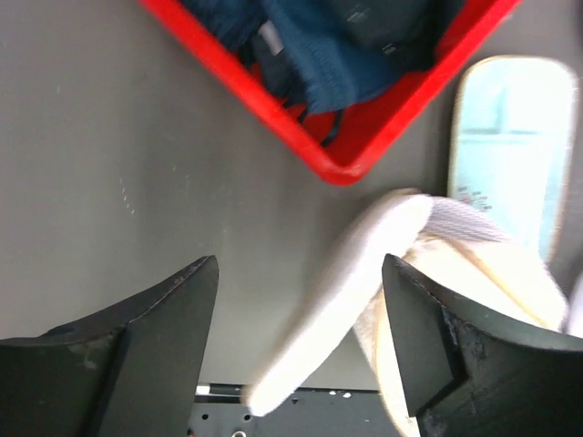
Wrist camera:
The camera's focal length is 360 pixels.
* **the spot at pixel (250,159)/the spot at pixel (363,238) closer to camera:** The spot at pixel (363,238)
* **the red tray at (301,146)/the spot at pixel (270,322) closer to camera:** The red tray at (301,146)
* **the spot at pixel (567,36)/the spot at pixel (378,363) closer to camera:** The spot at pixel (378,363)
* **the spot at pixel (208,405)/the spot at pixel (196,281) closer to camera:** The spot at pixel (196,281)
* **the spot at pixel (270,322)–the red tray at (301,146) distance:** 7.2 inches
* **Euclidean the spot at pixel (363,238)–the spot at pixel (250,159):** 4.7 inches
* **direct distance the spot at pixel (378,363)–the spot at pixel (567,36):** 14.8 inches
